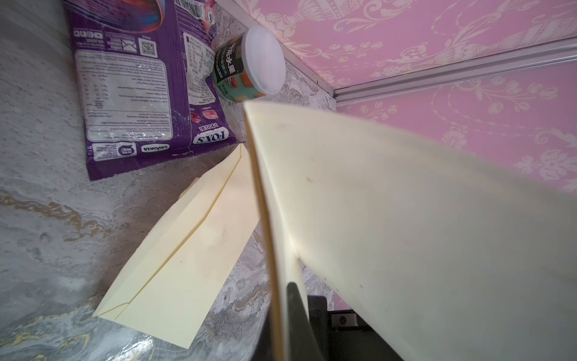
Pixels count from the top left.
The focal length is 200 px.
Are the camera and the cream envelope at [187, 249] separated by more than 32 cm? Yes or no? No.
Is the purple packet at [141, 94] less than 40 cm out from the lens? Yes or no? Yes.
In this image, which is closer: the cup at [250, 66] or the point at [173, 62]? Weighing the cup at [250, 66] against the point at [173, 62] for camera distance, the nearer is the point at [173, 62].
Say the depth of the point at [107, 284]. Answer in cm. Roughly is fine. The depth of the point at [107, 284] is 18 cm.
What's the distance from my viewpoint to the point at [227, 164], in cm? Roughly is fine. The range from the camera to the point at [227, 164] is 27 cm.
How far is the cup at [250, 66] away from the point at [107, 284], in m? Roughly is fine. The direct distance between the cup at [250, 66] and the point at [107, 284] works out to 0.23 m.
